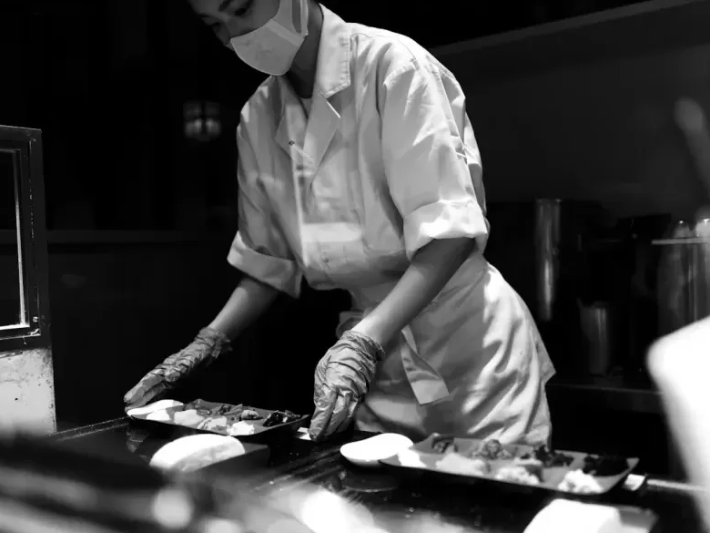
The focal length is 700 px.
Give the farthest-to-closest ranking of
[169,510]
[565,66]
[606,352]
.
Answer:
1. [565,66]
2. [606,352]
3. [169,510]

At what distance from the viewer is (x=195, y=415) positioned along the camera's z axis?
1.23 m

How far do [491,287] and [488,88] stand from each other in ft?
4.56

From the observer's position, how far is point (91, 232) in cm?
193

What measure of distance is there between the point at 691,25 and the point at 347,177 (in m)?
1.41

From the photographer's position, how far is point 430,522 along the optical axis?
70 cm

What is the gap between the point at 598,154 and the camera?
7.92 feet

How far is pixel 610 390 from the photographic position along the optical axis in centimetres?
191

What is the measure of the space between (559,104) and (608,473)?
196 cm

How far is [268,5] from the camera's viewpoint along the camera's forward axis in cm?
134

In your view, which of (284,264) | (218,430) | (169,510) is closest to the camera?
(169,510)

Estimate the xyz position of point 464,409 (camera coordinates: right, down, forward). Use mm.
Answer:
(222, 289, 1408)

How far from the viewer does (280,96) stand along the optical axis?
1.55m

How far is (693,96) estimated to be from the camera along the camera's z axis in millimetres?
2248

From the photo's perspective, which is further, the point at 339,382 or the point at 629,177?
the point at 629,177

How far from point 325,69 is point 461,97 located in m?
0.29

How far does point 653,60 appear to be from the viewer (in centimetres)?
230

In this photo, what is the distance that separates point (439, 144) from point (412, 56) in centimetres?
20

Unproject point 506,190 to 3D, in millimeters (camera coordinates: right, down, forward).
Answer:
(573, -285, 2633)

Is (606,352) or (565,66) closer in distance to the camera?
(606,352)

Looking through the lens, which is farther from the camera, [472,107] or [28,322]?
[472,107]

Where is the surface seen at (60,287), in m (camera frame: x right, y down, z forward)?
(-0.78, 0.06, 1.86)

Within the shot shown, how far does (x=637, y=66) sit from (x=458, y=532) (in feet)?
6.85
